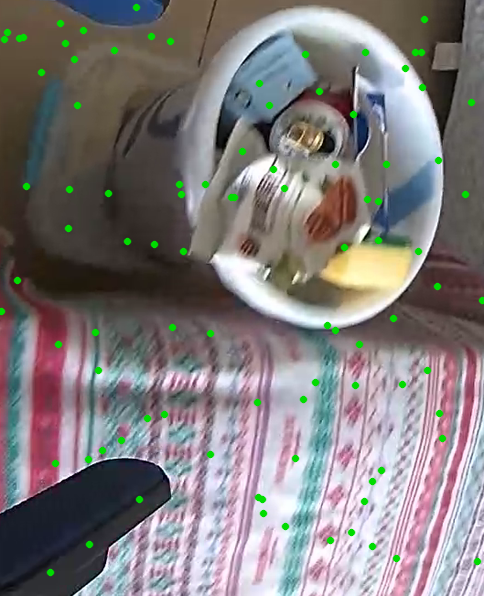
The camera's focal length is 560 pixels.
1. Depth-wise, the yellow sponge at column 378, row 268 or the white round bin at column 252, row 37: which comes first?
the white round bin
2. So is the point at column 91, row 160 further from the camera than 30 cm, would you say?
yes
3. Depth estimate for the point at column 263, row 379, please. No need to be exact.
29 cm
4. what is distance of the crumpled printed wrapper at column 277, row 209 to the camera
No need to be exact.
28 cm
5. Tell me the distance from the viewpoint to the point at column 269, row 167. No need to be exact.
27 cm
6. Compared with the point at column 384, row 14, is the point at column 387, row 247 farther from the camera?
no
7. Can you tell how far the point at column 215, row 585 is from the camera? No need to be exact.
29 cm
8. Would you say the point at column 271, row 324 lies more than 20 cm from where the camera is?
yes
